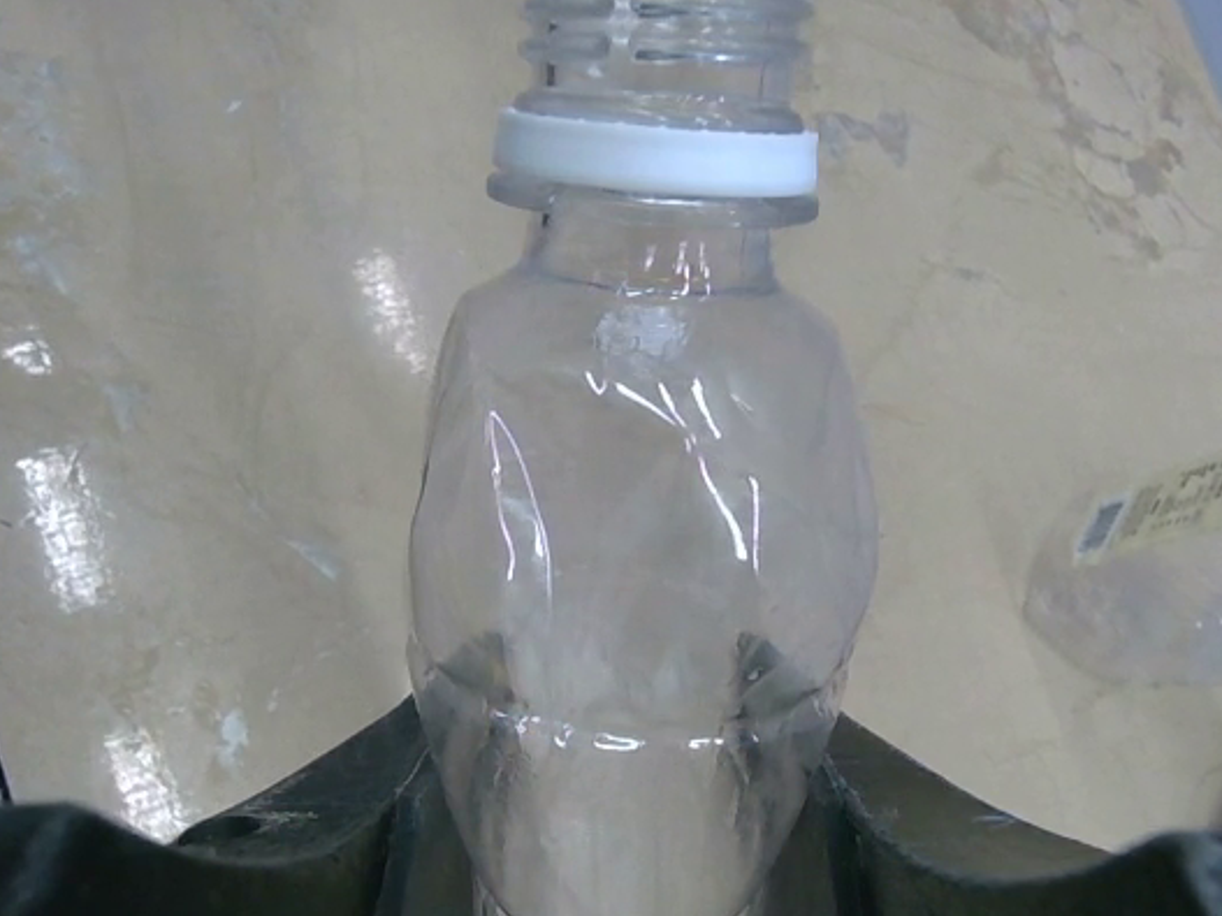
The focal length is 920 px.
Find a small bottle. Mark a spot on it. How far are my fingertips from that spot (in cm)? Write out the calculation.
Where the fingertips would meet: at (624, 655), depth ≈ 14.9 cm
Small bottle: at (1209, 571), depth ≈ 34.6 cm
Ahead = object depth - fingertip depth = 34.6 - 14.9 = 19.7 cm
Right of the fingertips ≈ 22.2 cm
Down from the fingertips ≈ -0.8 cm
Straight-line distance = sqrt(ahead^2 + right^2 + down^2) = sqrt(19.7^2 + 22.2^2 + (-0.8)^2) = 29.7 cm
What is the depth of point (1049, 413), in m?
0.467
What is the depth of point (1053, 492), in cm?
45.8
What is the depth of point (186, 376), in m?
0.349
